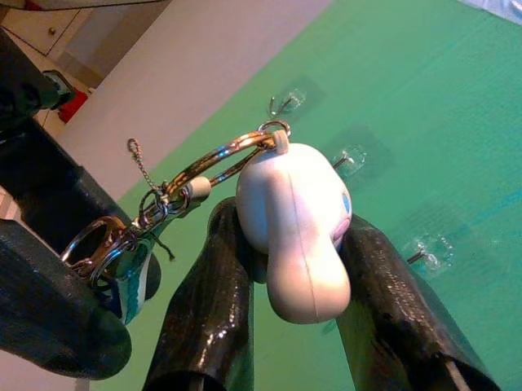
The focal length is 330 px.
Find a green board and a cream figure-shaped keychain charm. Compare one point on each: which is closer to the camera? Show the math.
Green board: pixel (413, 81), depth ≈ 26.0 cm
Cream figure-shaped keychain charm: pixel (292, 197), depth ≈ 6.9 cm
Depths: 6.9 < 26.0
Closer: cream figure-shaped keychain charm
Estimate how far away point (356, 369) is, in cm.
7.1
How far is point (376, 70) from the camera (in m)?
0.290
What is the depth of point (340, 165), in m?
0.266
